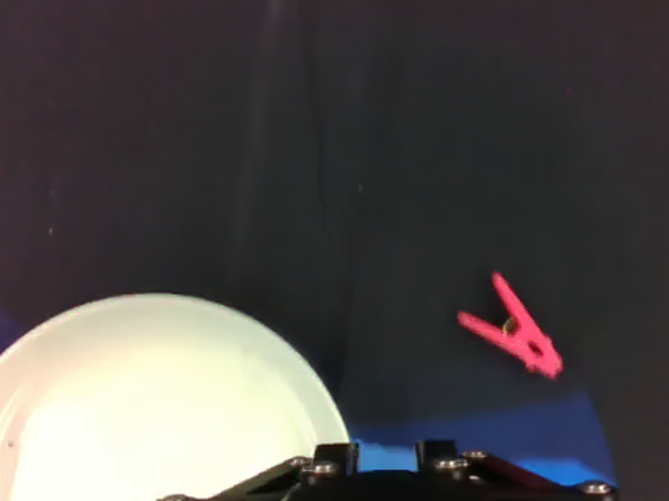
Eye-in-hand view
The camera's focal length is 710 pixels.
Q: The point at 60,421 and the point at 169,133: which one is nearer to the camera?
1: the point at 169,133 2: the point at 60,421
A: 2: the point at 60,421
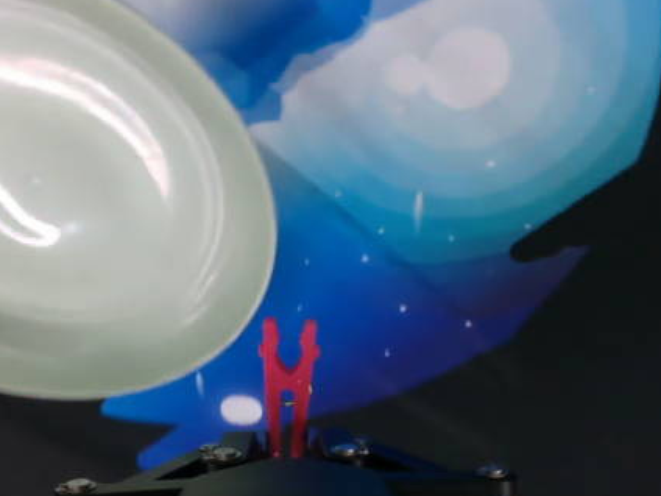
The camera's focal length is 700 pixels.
Q: The point at 293,72 and the point at 515,250: which one is nearer to the camera?
1: the point at 293,72 2: the point at 515,250
A: 1: the point at 293,72
